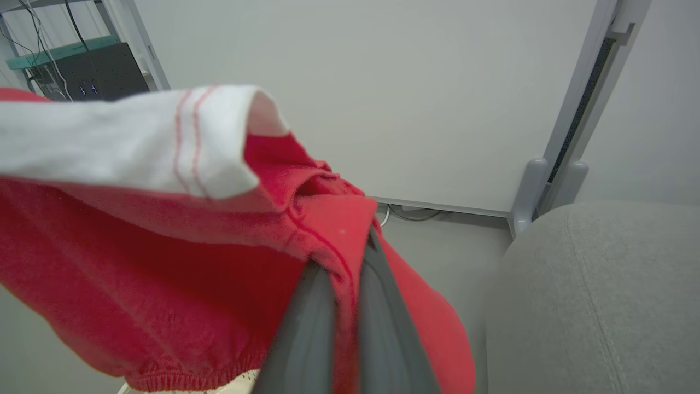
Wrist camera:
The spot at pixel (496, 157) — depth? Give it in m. 0.597
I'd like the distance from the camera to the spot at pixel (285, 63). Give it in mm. 607
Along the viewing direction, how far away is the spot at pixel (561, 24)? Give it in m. 0.422
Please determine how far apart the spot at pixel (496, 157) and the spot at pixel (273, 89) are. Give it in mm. 553
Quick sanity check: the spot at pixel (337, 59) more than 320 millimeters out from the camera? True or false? true
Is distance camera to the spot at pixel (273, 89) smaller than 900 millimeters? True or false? true
